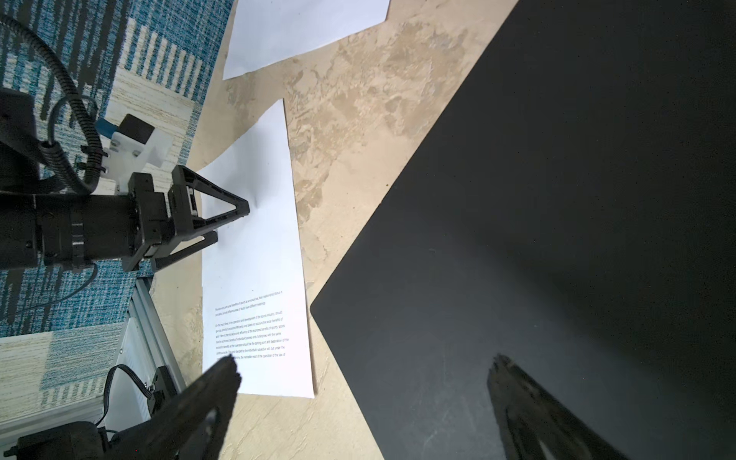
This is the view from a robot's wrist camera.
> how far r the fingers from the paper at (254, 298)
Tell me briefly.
9.5 inches.
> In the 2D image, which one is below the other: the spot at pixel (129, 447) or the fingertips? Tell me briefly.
In the 2D image, the spot at pixel (129, 447) is below the fingertips.
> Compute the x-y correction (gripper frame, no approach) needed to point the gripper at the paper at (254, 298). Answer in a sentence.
It's 4.9 inches to the left and 4.6 inches down.
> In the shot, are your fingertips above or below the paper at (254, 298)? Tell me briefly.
The fingertips appear below the paper at (254, 298) in the shot.
